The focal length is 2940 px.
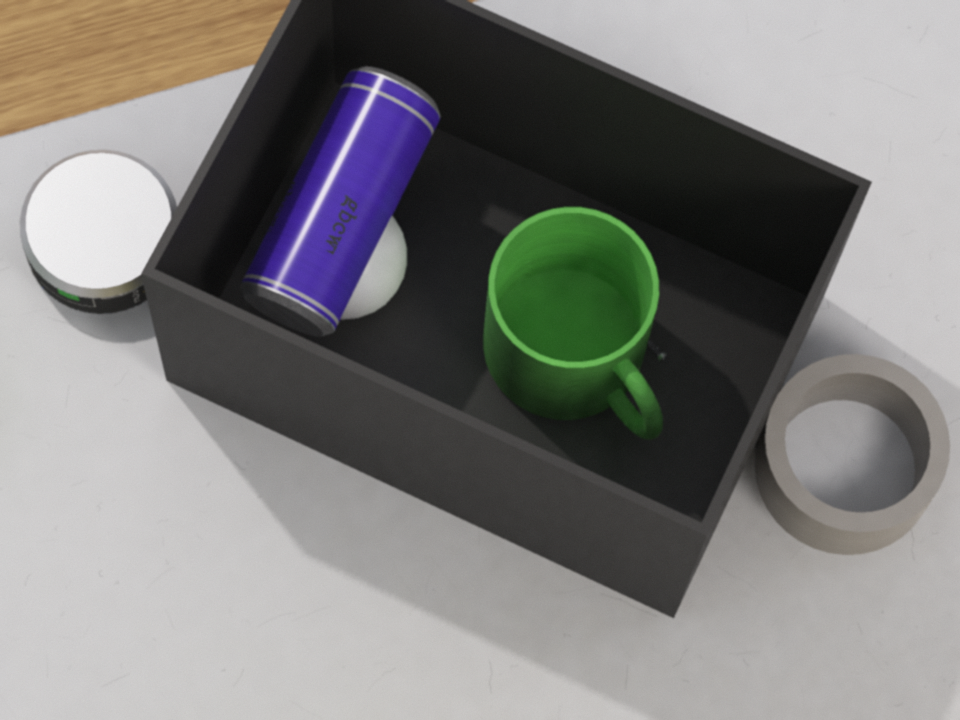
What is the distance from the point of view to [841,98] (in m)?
1.646

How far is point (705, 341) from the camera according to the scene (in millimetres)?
1595

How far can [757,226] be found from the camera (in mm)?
1550

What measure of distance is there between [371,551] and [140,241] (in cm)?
20.6

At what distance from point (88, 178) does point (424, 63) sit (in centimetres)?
19.2

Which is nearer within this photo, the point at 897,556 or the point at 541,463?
the point at 541,463

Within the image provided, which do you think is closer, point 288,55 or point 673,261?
point 288,55

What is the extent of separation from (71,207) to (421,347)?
20.2cm

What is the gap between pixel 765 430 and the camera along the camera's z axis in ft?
5.042

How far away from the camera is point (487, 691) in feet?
5.036

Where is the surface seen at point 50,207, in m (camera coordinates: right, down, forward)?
(-0.230, -0.082, 1.575)

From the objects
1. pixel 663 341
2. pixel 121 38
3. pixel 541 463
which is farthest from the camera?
pixel 121 38

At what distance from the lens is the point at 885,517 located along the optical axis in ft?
4.989

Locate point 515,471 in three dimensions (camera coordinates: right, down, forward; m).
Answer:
(0.017, 0.054, 1.436)

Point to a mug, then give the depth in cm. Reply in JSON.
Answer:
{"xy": [573, 314], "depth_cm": 158.9}

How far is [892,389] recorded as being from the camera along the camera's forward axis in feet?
5.090

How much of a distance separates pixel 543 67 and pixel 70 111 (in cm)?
118.6

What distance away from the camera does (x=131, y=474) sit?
1.566m
